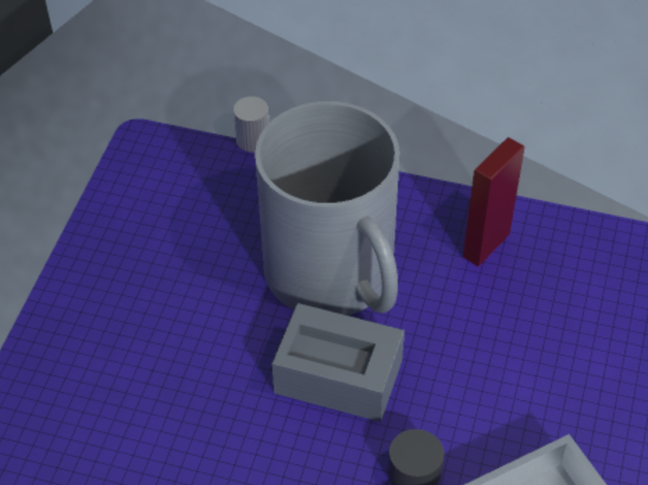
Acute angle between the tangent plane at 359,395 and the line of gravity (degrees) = 0
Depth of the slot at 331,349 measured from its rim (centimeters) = 1
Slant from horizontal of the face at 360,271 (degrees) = 90
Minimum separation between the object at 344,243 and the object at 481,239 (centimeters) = 5
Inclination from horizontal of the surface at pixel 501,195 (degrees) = 90
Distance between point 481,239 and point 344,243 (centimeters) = 11
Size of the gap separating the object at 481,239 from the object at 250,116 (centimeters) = 17
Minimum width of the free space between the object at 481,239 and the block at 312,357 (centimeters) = 9
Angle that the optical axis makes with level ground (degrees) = 50
